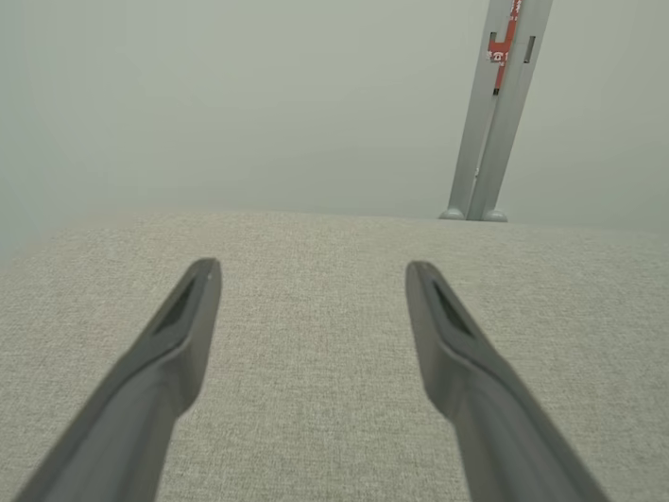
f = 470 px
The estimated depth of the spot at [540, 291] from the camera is 13.2 inches.
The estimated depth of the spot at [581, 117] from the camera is 26.8 inches.
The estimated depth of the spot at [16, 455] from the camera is 8.1 inches.
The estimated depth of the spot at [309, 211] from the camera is 29.5 inches.
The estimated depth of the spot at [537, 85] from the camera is 25.9 inches.
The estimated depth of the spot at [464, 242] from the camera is 15.6 inches.
